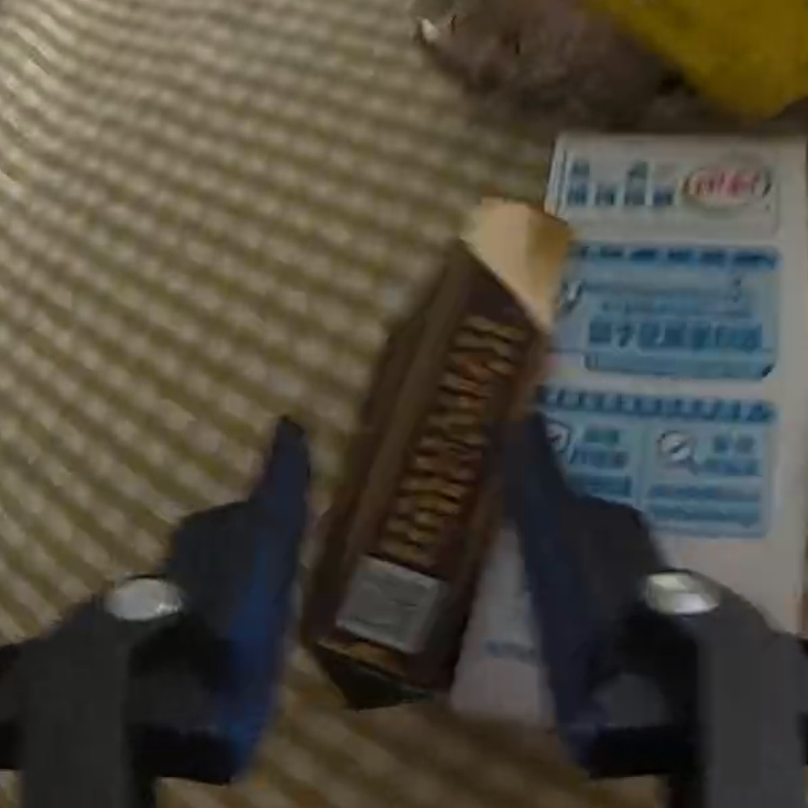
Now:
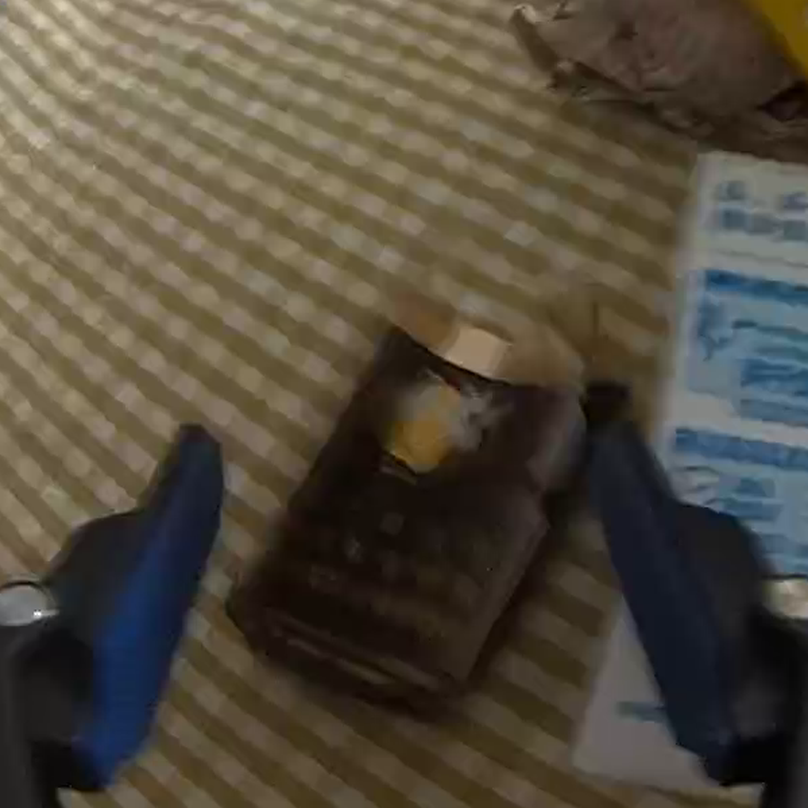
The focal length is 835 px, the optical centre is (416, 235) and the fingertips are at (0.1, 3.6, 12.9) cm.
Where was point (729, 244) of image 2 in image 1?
[573, 216]
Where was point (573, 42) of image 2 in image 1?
[466, 50]
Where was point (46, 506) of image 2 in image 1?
[29, 514]
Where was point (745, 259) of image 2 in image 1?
[589, 228]
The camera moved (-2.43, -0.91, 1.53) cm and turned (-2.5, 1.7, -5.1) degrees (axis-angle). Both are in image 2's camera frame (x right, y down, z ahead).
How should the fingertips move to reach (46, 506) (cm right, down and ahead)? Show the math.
In image 1: (29, 514)
Lens distortion: significant, but it mostly cancels in the depth
Corrected for the turn = (29, 514) rotated by (2.5, -1.7, 5.1) degrees = (-18, 441)
Disparity in y = 441 - 506 = -65 px
Pixels from centre = 441 - 235 = 206 px
Depth = (focal length * move down - pixels from centre * move ahead) / disparity = (835 * (-0.91) - 206 * 1.53) / (-65) = (-759.85 - 315.18) / (-65) = -1075.03 / (-65) = 16.5 cm
Right of the camera: about -8.2 cm
Down from the camera: about 6.1 cm
From the fingertips = (right, down, depth) - fingertips = (-8.2, 6.1, 16.5) - (0.1, 3.6, 12.9) = (-8.3, 2.5, 3.6) cm
Is that point where the fingertips would close? no
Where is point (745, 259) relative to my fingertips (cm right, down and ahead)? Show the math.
In image 1: (589, 228)
Lens distortion: too large to triangulate
Depth: about 13.4 cm
Right of the camera: about 5.6 cm
Down from the camera: about 0.4 cm
From the fingertips = (right, down, depth) - fingertips = (5.6, 0.4, 13.4) - (0.1, 3.6, 12.9) = (5.5, -3.2, 0.5) cm
Is that point where the fingertips would close? no
